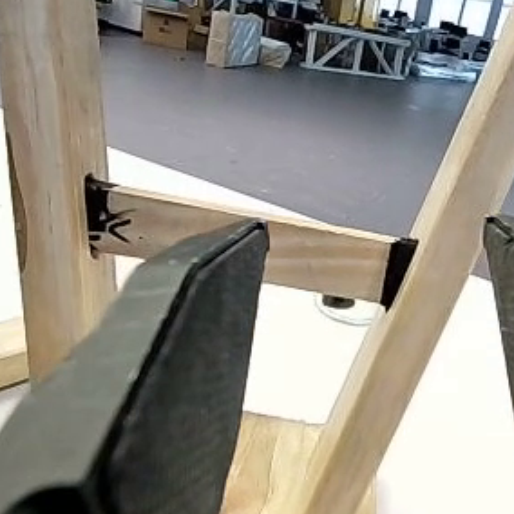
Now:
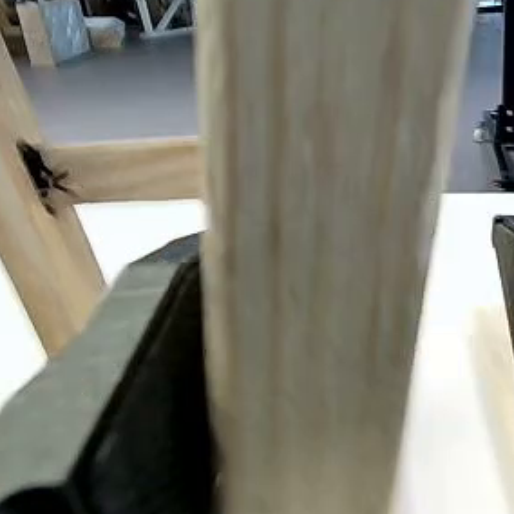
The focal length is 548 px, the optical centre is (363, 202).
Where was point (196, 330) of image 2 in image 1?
on the gripper
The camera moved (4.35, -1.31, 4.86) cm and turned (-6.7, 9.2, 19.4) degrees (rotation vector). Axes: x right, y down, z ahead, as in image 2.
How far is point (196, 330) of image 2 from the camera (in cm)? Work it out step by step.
In image 1: it moves with the camera, so can't triangulate
Depth ≈ 7.1 cm
